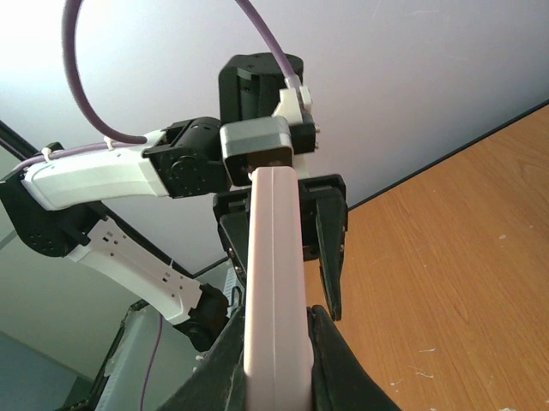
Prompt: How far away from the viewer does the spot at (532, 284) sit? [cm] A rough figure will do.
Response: 39

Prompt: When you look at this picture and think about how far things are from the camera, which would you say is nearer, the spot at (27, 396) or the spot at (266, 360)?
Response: spot at (266, 360)

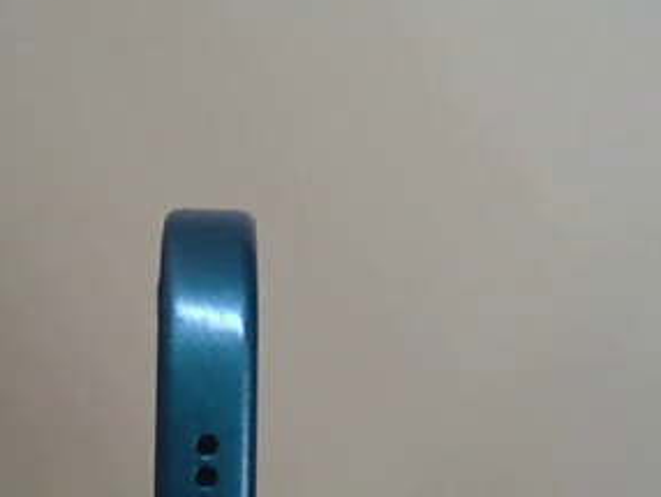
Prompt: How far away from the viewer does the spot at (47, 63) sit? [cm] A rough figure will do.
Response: 46

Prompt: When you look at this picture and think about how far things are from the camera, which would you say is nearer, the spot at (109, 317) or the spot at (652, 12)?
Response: spot at (652, 12)

